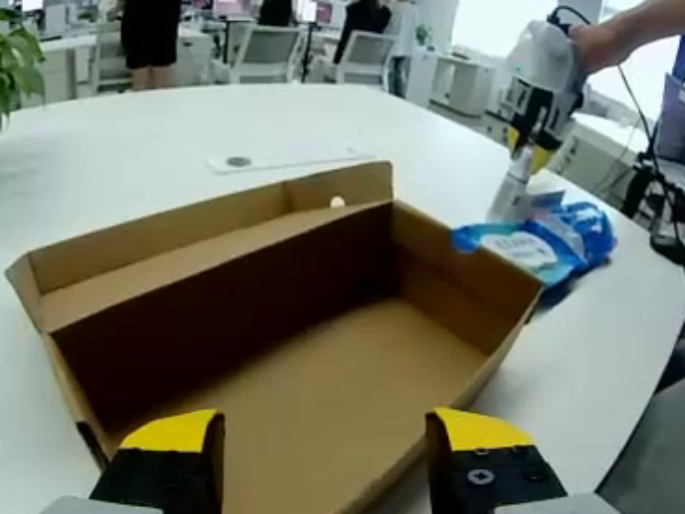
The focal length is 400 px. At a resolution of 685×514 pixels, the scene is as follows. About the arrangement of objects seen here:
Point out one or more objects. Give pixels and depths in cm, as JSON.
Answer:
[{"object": "open brown cardboard shoe box", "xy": [278, 339], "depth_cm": 30.6}]

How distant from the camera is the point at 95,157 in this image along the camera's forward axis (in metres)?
0.534

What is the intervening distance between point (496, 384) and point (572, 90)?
12.94 inches

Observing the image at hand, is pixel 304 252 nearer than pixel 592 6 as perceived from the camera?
Yes

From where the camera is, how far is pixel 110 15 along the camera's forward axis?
2127 millimetres

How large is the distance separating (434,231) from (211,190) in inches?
12.22

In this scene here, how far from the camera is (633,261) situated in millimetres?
529

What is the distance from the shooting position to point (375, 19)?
9.339 ft

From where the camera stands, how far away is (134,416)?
0.726 ft

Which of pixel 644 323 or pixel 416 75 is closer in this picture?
pixel 644 323

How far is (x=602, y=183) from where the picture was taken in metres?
2.219

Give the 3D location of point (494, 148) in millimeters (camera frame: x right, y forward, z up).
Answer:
(380, 905, 268)

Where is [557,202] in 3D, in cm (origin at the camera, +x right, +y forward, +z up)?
(33.0, 53.5, 8.1)

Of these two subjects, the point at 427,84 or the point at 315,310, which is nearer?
the point at 315,310

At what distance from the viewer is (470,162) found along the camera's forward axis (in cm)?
76.1

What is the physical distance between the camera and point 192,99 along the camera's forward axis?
878 mm

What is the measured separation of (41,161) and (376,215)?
22.59 inches

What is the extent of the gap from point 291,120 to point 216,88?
355 mm
